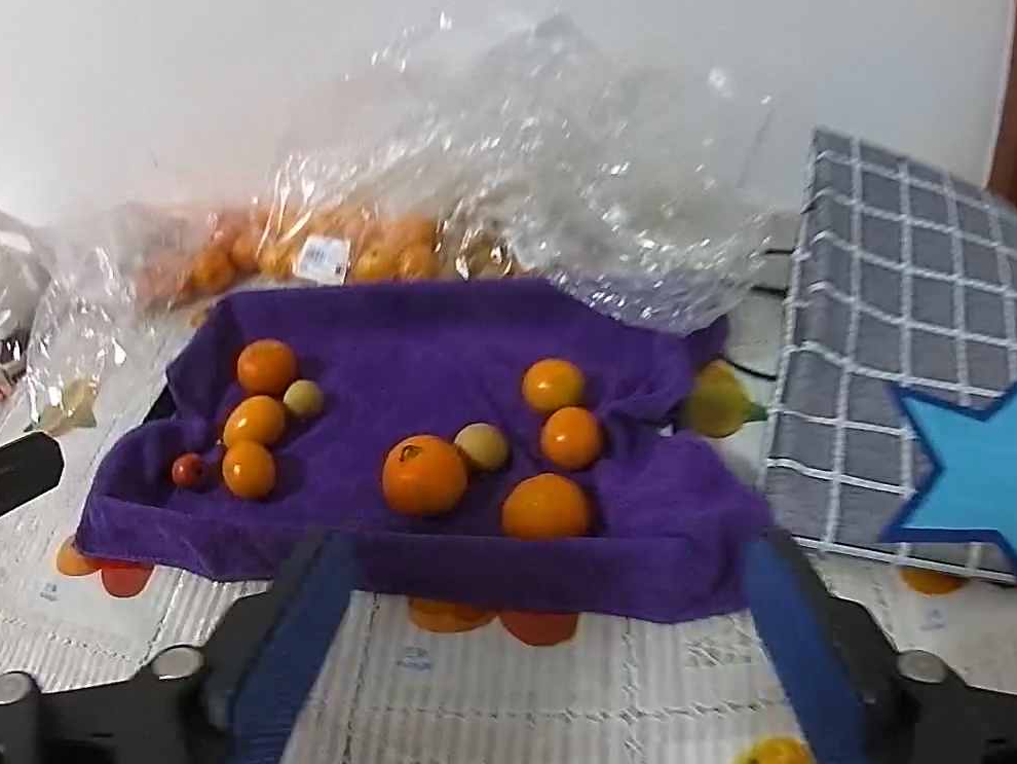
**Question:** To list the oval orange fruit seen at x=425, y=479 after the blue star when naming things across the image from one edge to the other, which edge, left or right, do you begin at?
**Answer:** Right

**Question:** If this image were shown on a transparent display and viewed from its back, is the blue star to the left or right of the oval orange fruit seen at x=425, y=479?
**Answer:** Left

